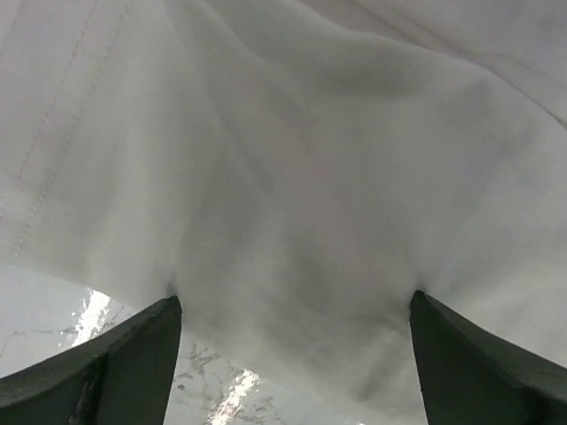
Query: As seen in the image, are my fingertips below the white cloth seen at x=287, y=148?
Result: Yes.
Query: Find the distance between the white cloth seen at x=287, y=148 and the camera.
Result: From the viewpoint of this photo, the white cloth is 5.0 inches away.
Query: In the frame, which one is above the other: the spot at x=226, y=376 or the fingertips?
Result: The fingertips appear above the spot at x=226, y=376 in the frame.
